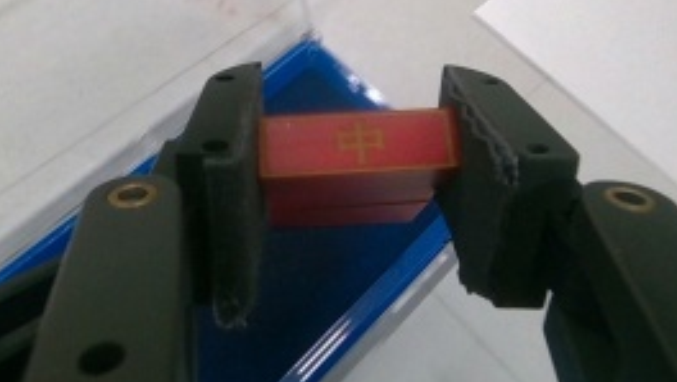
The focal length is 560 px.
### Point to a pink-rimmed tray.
I can't see the pink-rimmed tray here.

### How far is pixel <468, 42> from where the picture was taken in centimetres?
About 22.1 cm

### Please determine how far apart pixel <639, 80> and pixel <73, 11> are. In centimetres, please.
About 22.3 cm

